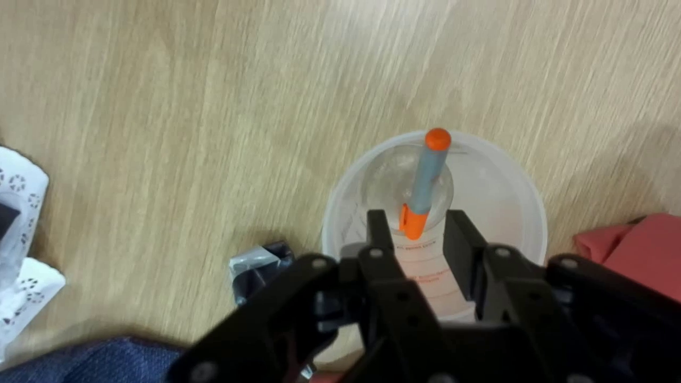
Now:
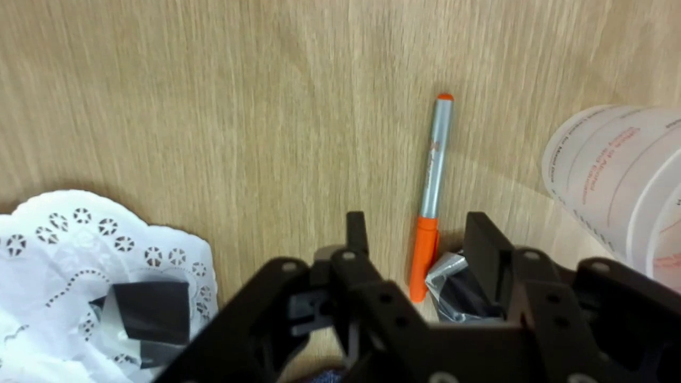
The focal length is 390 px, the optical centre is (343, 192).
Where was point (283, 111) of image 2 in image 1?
[144, 77]
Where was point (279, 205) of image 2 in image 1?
[121, 160]
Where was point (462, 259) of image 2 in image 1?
[268, 255]
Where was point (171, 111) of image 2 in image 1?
[48, 50]
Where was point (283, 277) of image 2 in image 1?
on the gripper
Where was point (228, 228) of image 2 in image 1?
[71, 169]
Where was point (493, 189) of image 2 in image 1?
[311, 197]
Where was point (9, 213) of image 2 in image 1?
out of view
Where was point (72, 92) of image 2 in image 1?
out of view
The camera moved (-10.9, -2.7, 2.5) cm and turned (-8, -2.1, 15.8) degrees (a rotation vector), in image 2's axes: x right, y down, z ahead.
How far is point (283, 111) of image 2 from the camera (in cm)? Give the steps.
In image 1: (144, 77)
Lens distortion: small
Corrected for the turn = (144, 77) rotated by (8, 2.1, -15.8) degrees = (122, 78)
Parallax in x = 122 - 283 = -161 px
Pixels from centre = 122 - 343 = -221 px
Depth = (focal length * move right - pixels from centre * move ahead) / parallax = (390 * (-10.9) - (-221) * 2.5) / (-161) = (-4251 - (-552.5)) / (-161) = -3698.5 / (-161) = 23.0 cm
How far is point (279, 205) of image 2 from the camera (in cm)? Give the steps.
In image 1: (121, 160)
Lens distortion: small
Corrected for the turn = (121, 160) rotated by (8, 2.1, -15.8) degrees = (130, 166)
Parallax in x = 130 - 279 = -149 px
Pixels from centre = 130 - 343 = -213 px
Depth = (focal length * move right - pixels from centre * move ahead) / parallax = (390 * (-10.9) - (-213) * 2.5) / (-149) = (-4251 - (-532.5)) / (-149) = -3718.5 / (-149) = 25.0 cm
